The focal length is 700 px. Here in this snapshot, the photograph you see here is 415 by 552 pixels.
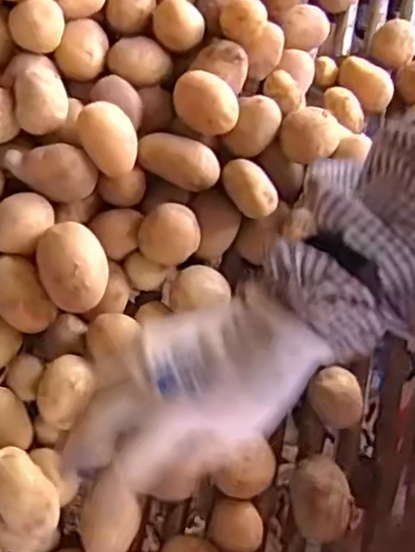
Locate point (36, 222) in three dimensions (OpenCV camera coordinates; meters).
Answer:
(-0.133, -0.042, 0.548)

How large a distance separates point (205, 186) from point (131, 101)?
9.6cm

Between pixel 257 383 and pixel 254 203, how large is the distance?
212 millimetres

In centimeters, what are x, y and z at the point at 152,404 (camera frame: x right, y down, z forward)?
(-3.1, 7.3, 39.6)

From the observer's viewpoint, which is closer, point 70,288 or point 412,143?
point 412,143

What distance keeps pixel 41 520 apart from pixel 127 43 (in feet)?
1.278

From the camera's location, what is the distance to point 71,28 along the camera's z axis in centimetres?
59.0

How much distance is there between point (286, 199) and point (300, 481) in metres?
0.235

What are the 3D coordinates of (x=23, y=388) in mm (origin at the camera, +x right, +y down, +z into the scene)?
(-145, 89, 552)

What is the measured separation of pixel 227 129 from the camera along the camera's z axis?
0.566m

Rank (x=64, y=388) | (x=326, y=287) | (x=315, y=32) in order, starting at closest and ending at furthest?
(x=326, y=287) → (x=64, y=388) → (x=315, y=32)

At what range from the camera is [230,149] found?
0.583 m

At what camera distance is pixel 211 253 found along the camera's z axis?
0.593 metres

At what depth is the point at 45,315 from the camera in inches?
21.19

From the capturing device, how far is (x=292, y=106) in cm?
58.4

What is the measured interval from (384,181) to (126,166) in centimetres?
23.3

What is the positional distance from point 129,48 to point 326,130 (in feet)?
0.598

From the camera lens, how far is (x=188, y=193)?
1.936 ft

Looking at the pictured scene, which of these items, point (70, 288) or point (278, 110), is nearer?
point (70, 288)

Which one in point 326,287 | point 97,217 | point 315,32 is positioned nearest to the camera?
point 326,287

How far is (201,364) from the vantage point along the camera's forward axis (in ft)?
1.307

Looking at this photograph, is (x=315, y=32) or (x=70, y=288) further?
(x=315, y=32)

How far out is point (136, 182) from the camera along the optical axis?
1.886 feet
